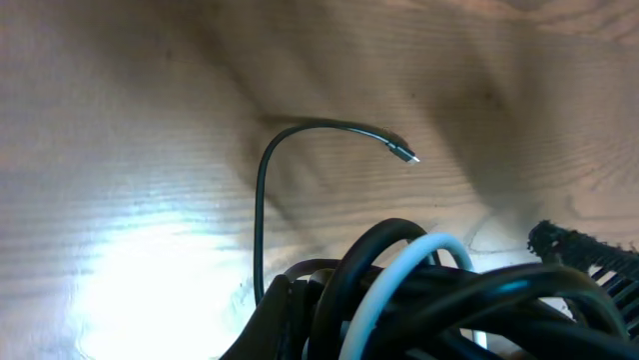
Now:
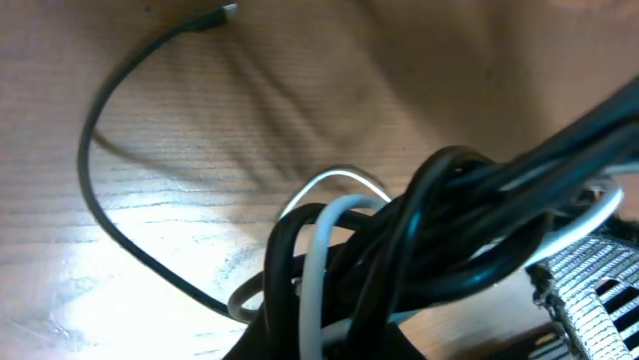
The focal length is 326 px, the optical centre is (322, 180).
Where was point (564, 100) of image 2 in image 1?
[558, 120]
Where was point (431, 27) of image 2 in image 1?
[430, 58]
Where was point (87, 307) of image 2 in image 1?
[109, 334]
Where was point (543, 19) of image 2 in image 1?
[534, 46]
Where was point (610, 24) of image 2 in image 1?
[597, 48]
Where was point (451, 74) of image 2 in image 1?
[450, 101]
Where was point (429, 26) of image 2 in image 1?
[428, 58]
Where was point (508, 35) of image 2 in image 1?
[502, 62]
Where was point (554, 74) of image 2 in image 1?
[547, 96]
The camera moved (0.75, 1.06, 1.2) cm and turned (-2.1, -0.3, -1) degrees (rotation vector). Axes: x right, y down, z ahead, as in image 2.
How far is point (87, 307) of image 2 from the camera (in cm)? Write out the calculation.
Match in image 1: (109, 334)
Lens distortion: small
With the camera's turn undone = (109, 334) rotated by (2.1, 0.3, 1) degrees = (112, 316)
Disparity in x = 112 - 87 = 25 px
Pixels from centre = 112 - 322 = -210 px
Depth = (focal length * move right - pixels from centre * move ahead) / disparity = (326 * 0.75 - (-210) * 1.2) / 25 = (244.5 - (-252)) / 25 = 496.5 / 25 = 19.9 cm
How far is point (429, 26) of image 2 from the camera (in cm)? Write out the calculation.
Match in image 1: (428, 58)
Lens distortion: small
With the camera's turn undone = (428, 58) rotated by (2.1, 0.3, 1) degrees = (434, 46)
Disparity in y = 46 - 26 = 20 px
Pixels from centre = 46 - 180 = -134 px
Depth = (focal length * move down - pixels from centre * move ahead) / disparity = (326 * 1.06 - (-134) * 1.2) / 20 = (345.56 - (-160.8)) / 20 = 506.36 / 20 = 25.3 cm
